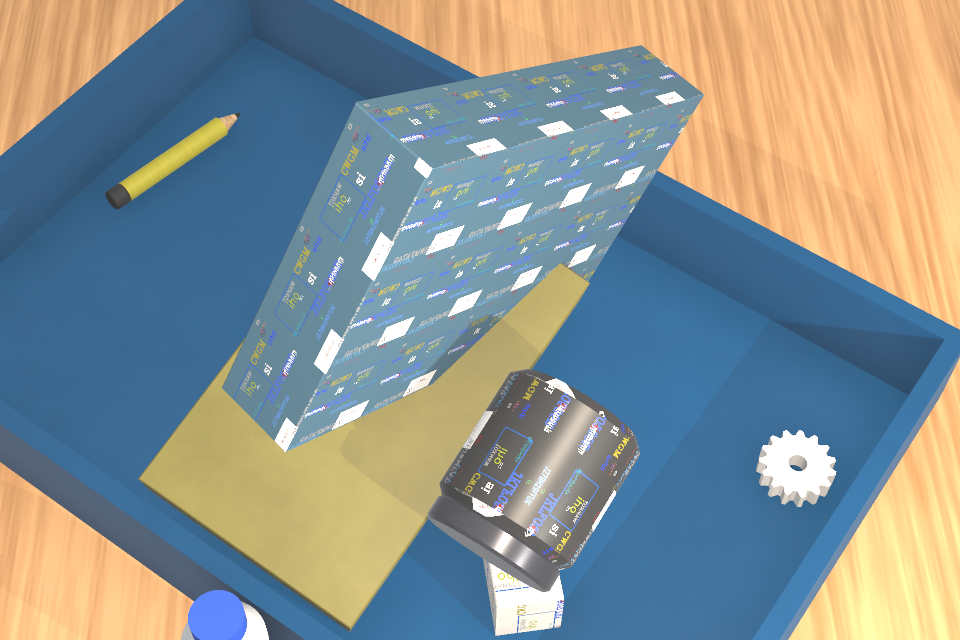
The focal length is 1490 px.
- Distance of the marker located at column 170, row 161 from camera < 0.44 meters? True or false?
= false
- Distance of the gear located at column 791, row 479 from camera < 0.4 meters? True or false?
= false
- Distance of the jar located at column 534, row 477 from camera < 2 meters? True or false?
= true
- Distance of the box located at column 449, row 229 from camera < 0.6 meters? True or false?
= false
